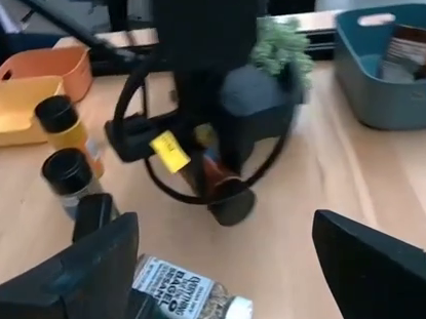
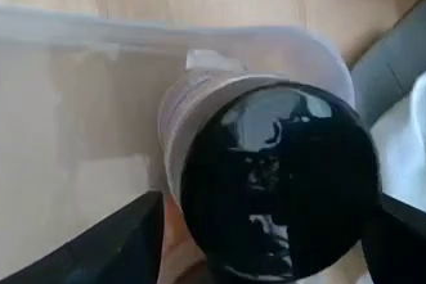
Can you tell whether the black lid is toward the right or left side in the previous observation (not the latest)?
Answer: left
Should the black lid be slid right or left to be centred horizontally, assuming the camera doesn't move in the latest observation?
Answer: left
